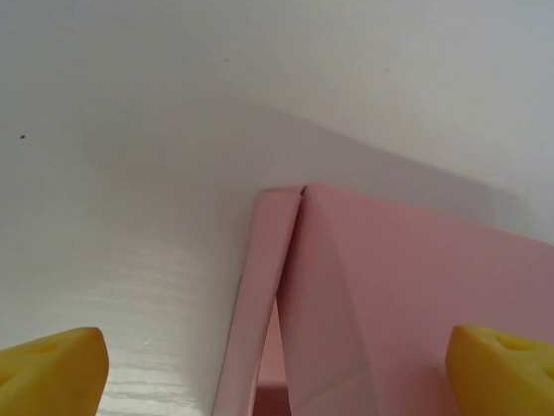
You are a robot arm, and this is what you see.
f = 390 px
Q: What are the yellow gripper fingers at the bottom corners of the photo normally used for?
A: They are used for grasping and holding objects.
Q: How far does the camera sit from the box at pixel 427,311, in mm?
A: Approximately 115 millimetres
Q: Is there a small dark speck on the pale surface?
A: Yes, there is a small dark speck on the pale surface at the left.
Q: Less than 200 millimetres from the camera: is that where pixel 73,263 is? Reply YES or NO.
A: YES
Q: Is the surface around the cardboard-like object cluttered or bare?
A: Bare
